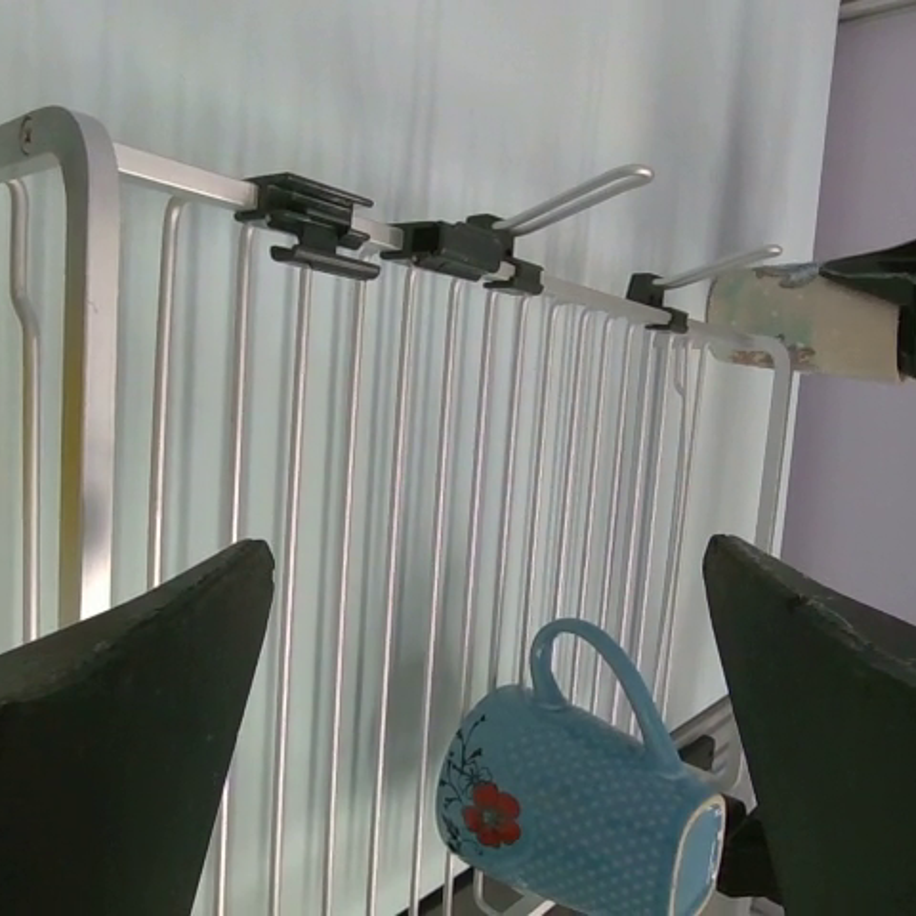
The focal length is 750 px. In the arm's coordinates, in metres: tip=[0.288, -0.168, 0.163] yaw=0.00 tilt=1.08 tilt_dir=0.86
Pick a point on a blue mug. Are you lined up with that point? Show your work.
Blue mug: pixel (592, 819)
Spot straight below the gripper: (130, 475)
Offset right in the picture ~ 0.117 m
Offset up in the picture ~ -0.139 m
Picture right, in the arm's axes = (cos(yaw), sin(yaw)) = (cos(0.00), sin(0.00)) = (1.000, 0.000)
Picture up, in the arm's axes = (-sin(yaw), cos(yaw)) = (0.000, 1.000)
Move = offset right * picture right + offset up * picture up = 0.117 * (1.000, 0.000) + (-0.139) * (0.000, 1.000) = (0.117, -0.139) m
Goal = tip + move = (0.288, -0.168) + (0.117, -0.139) = (0.405, -0.307) m
Distance to move = sqrt(0.117**2 + (-0.139)**2) = 0.182 m
Lined up (within 0.02 m)? 0.182 >= 0.02, so no
